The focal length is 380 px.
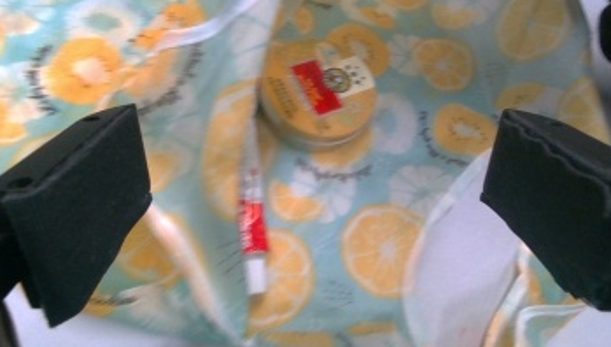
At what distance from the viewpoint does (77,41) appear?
22.3 centimetres

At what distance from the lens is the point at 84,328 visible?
0.564 ft

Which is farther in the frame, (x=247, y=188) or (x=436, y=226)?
(x=436, y=226)

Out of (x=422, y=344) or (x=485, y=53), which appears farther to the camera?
(x=485, y=53)

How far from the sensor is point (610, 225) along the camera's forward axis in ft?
0.219

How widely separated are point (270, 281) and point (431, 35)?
0.221 m

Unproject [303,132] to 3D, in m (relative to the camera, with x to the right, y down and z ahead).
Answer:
(-0.001, -0.024, 0.217)

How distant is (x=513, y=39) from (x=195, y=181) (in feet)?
0.796

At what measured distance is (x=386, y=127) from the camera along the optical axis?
250 mm

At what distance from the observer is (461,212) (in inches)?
9.50

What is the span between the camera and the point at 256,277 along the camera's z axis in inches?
7.33

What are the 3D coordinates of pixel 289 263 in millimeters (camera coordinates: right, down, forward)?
(-9, 48, 204)

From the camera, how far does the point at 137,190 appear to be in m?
0.087

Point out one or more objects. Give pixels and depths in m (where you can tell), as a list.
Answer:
- round gold tin [317, 95]: 0.224 m
- red band [252, 219]

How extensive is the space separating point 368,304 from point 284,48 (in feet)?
0.523

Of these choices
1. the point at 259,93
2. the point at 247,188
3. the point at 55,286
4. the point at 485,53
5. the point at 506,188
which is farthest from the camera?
the point at 485,53

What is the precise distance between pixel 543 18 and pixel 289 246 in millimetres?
220

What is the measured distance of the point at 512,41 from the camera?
0.265m
